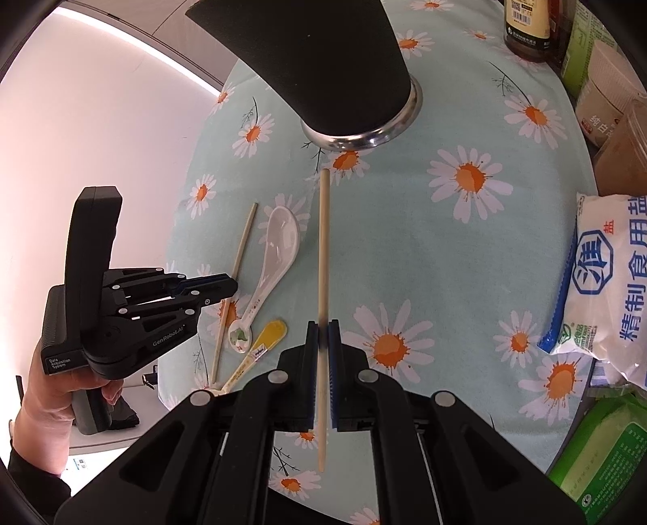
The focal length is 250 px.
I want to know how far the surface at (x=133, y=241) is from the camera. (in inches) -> 42.7 in
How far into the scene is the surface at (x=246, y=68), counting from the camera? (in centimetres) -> 30.1 cm
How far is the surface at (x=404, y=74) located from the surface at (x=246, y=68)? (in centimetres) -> 30.9 cm
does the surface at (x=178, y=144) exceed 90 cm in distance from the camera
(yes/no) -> yes
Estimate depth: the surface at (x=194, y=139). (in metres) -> 1.286 m
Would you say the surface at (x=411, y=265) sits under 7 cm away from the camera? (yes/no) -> no
